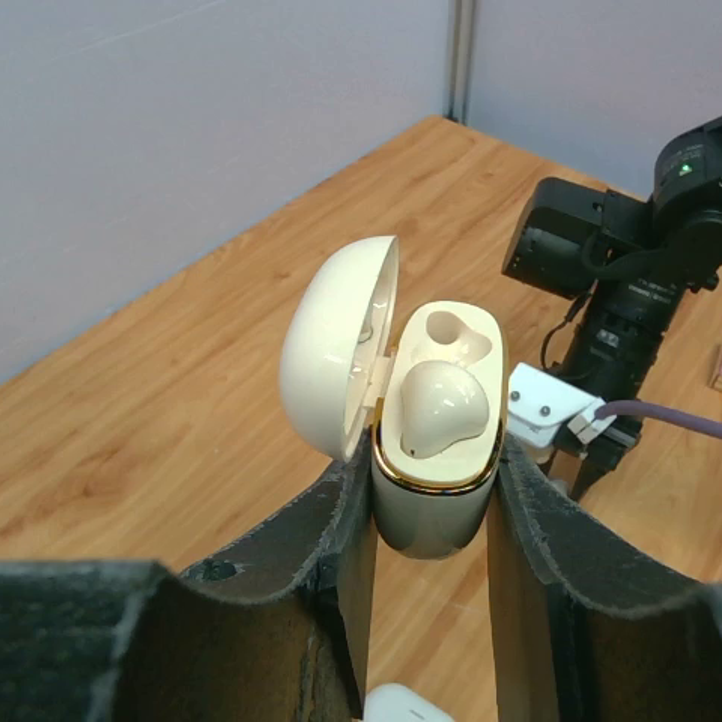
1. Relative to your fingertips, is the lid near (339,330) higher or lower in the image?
higher
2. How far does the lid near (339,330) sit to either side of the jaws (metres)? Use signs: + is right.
-0.015
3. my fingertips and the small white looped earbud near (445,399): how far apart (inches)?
1.8
